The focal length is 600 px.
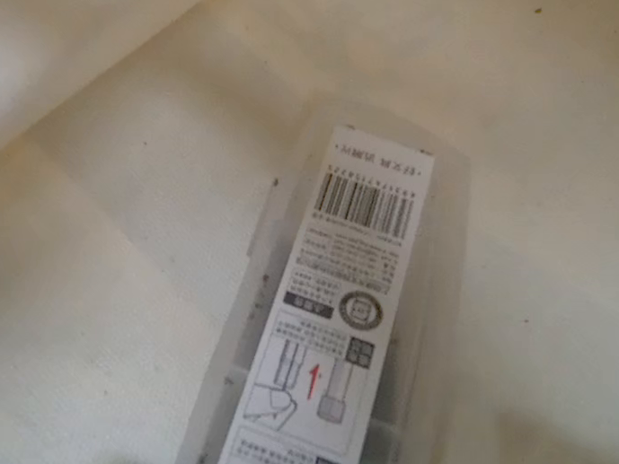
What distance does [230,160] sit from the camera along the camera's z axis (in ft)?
0.50

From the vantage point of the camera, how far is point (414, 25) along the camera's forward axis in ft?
0.56

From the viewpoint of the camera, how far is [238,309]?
0.14 metres

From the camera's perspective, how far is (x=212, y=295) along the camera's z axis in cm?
14.5

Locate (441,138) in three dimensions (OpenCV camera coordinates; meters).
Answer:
(0.034, -0.023, 0.157)

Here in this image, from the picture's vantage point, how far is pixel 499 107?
0.16 metres

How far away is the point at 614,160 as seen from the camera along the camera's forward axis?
6.16 inches

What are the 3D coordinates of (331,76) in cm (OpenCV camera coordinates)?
(0.6, -4.0, 16.3)

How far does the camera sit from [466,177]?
0.15 metres

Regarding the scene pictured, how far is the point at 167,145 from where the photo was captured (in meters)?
0.15

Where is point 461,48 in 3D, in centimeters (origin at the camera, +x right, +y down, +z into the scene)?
(4.2, -4.8, 16.9)

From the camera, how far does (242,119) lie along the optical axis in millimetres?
156
